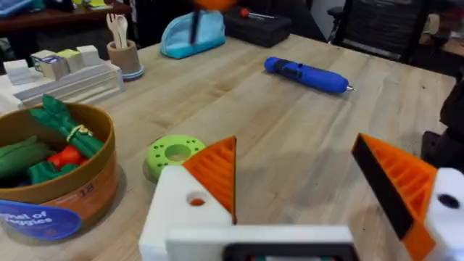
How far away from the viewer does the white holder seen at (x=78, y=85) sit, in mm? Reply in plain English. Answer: From where the picture was taken, the white holder seen at (x=78, y=85) is about 480 mm away.
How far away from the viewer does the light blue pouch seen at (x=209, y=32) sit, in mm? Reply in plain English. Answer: From where the picture was taken, the light blue pouch seen at (x=209, y=32) is about 745 mm away.
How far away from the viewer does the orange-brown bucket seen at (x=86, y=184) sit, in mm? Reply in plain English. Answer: From where the picture was taken, the orange-brown bucket seen at (x=86, y=184) is about 259 mm away.
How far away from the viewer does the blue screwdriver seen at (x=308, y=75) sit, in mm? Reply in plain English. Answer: From where the picture was taken, the blue screwdriver seen at (x=308, y=75) is about 611 mm away.
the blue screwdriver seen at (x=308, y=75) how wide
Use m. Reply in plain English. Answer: Measured across, the blue screwdriver seen at (x=308, y=75) comes to 0.046 m.
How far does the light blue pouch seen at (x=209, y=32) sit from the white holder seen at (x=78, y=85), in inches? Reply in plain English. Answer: Between the white holder seen at (x=78, y=85) and the light blue pouch seen at (x=209, y=32), the distance is 15.6 in.
